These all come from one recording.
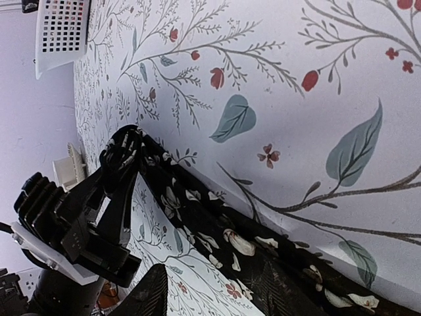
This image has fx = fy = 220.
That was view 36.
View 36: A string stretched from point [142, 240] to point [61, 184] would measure four hundred three millimetres.
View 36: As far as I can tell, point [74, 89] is six hundred twenty-two millimetres from the camera.
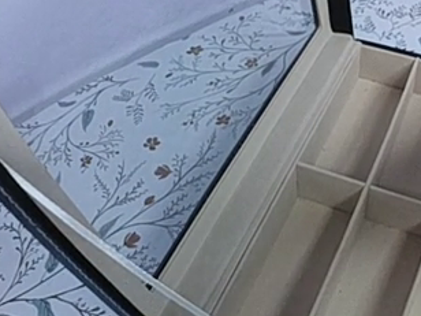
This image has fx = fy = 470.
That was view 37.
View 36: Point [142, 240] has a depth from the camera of two hundred sixty-six millimetres.
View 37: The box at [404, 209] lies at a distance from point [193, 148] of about two hundred eight millimetres.
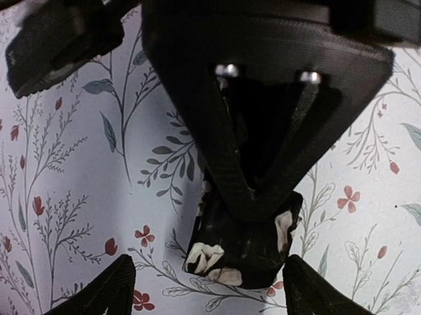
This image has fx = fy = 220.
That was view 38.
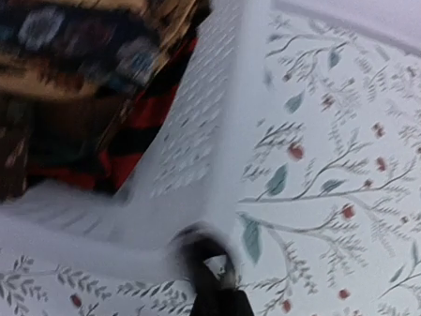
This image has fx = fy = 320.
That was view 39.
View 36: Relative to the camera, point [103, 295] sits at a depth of seven hundred forty-four millimetres.
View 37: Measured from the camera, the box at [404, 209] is three hundred twenty-six millimetres away.
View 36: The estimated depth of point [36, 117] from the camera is five hundred sixty-four millimetres.
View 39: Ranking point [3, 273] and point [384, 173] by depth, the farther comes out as point [384, 173].
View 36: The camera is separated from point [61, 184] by five hundred eleven millimetres.
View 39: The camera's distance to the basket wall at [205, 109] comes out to one hundred seventy-four millimetres.
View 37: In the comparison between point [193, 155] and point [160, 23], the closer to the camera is point [193, 155].
